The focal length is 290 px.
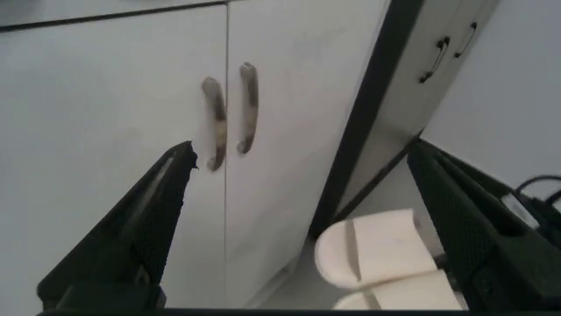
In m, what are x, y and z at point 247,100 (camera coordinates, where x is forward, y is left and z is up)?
(0.328, 0.036, 0.069)

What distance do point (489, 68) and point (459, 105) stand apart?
178 mm

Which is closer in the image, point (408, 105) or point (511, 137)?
point (408, 105)

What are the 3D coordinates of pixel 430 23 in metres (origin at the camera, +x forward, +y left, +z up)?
(0.615, -0.330, 0.299)

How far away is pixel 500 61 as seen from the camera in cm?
105.2

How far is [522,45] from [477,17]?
246 mm

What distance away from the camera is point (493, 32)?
3.408 feet

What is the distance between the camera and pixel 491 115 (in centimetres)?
114.1

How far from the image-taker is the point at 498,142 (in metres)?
1.157

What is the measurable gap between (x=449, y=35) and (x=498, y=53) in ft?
1.486

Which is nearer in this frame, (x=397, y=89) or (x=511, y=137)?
(x=397, y=89)

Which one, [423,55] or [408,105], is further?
[408,105]

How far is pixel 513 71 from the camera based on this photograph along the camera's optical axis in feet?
3.402

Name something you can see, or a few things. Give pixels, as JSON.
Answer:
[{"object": "handles", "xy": [220, 125]}]

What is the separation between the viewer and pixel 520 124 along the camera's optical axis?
1.084 metres

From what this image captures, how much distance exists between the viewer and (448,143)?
1.298 metres

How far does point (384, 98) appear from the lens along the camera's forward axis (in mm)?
651

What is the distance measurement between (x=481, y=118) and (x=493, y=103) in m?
0.074
